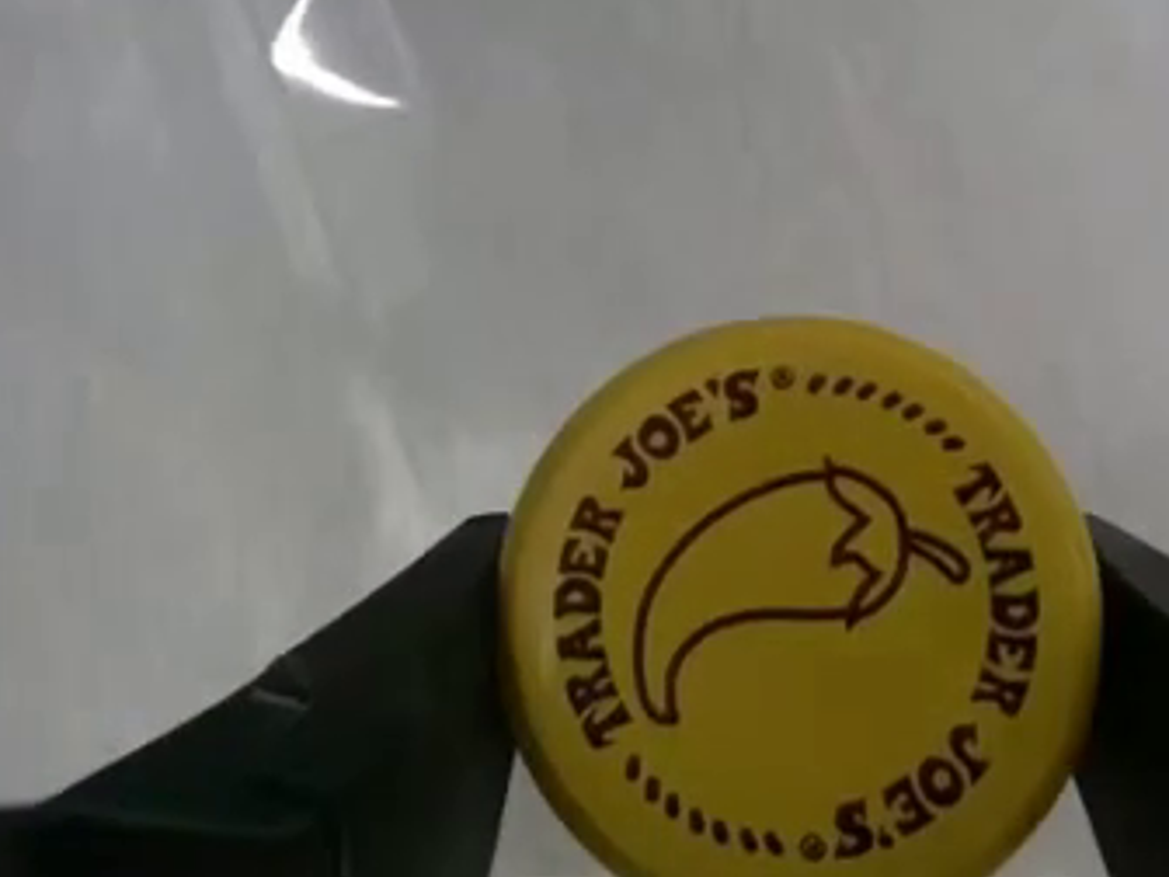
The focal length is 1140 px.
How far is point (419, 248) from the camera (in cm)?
24.3
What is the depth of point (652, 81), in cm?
25.0
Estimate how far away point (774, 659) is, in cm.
8.6
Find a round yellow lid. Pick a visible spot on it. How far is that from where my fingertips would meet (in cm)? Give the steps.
Where the fingertips would meet: pixel (807, 577), depth ≈ 10.9 cm
Round yellow lid: pixel (801, 628), depth ≈ 8.7 cm
Ahead = object depth - fingertip depth = 8.7 - 10.9 = -2.2 cm
Right of the fingertips ≈ -0.3 cm
Down from the fingertips ≈ 0.0 cm
Total distance = sqrt(ahead^2 + right^2 + down^2) = sqrt((-2.2)^2 + (-0.3)^2 + 0.0^2) = 2.2 cm
